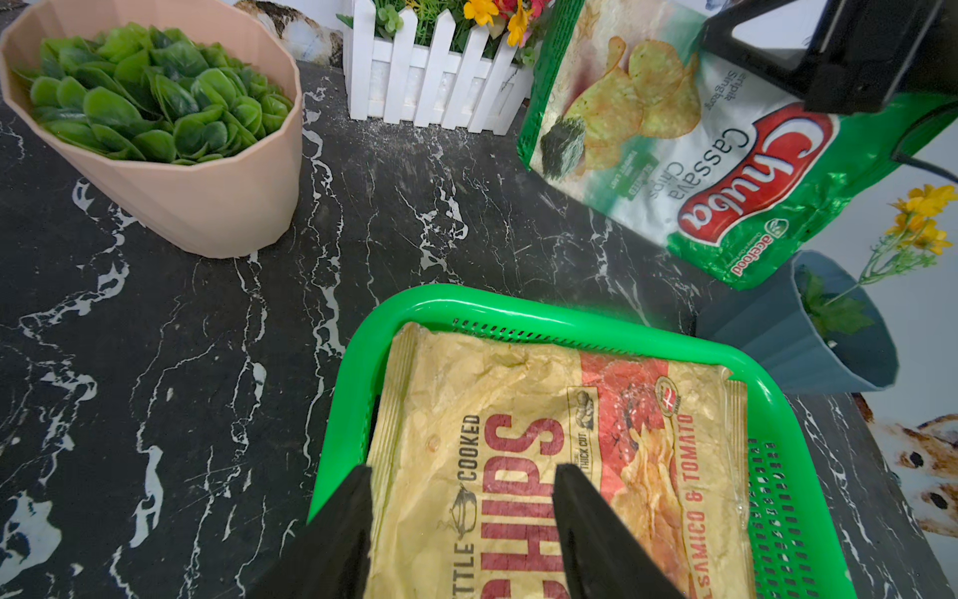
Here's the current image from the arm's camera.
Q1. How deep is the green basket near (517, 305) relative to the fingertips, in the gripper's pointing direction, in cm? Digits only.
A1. 14.7

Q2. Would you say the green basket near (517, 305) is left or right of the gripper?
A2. right

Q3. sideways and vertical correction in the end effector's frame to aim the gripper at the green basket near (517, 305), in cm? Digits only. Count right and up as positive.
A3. [3.5, -2.7]

